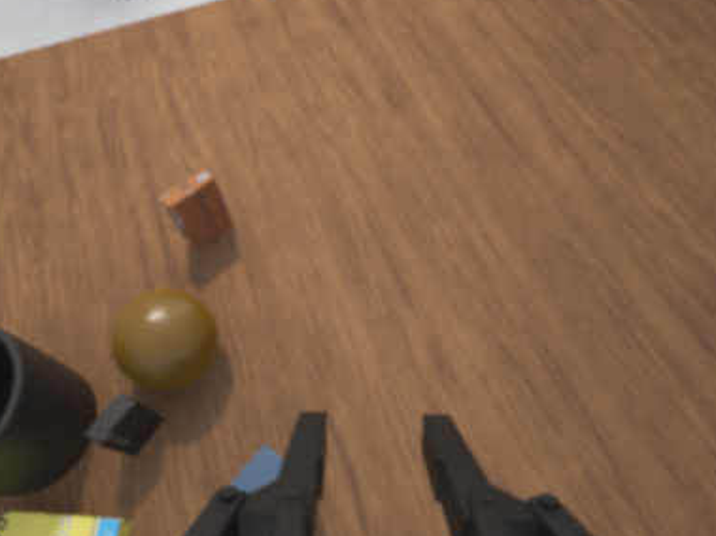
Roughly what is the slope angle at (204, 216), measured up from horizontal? about 90°
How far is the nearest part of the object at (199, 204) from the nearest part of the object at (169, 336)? about 2 inches
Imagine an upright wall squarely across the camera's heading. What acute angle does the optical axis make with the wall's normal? about 61°
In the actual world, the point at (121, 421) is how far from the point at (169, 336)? about 2 inches
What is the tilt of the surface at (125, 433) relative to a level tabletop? about 90°
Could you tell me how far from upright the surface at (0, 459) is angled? about 0°
